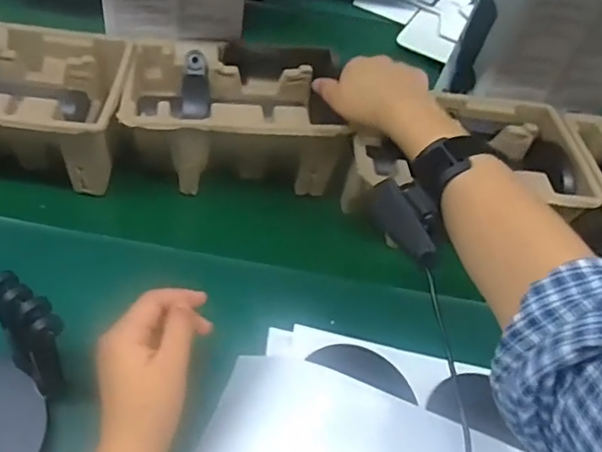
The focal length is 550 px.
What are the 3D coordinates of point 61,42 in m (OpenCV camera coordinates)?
(-0.252, -0.192, 0.537)

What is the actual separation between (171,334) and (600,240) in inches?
17.90

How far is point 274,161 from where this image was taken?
0.57 metres

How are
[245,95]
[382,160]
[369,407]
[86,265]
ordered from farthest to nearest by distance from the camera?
[245,95] > [382,160] > [86,265] > [369,407]

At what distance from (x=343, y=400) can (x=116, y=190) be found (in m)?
0.33

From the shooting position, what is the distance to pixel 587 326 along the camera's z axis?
29.1cm

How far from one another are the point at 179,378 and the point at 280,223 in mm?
296

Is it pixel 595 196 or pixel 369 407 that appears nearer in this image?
pixel 369 407

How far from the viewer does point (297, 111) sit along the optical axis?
20.74 inches

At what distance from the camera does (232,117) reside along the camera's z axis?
0.51m

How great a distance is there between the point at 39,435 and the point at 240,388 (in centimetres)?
15.0

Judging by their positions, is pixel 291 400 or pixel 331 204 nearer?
pixel 291 400

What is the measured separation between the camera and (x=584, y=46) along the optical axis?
58.2 cm

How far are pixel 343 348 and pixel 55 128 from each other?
30.8 centimetres

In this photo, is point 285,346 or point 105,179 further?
point 105,179

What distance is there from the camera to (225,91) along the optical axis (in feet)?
1.87

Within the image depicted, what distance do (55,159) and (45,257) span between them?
120 millimetres

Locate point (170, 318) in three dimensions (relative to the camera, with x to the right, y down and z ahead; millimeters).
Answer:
(-90, 63, 367)

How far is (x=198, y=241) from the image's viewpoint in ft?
2.06

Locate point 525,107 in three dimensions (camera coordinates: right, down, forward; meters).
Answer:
(0.234, -0.127, 0.607)

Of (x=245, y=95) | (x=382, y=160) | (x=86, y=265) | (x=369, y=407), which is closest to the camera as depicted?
(x=369, y=407)

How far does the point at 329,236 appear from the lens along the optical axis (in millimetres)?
621

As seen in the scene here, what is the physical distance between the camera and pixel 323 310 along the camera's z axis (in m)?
0.52
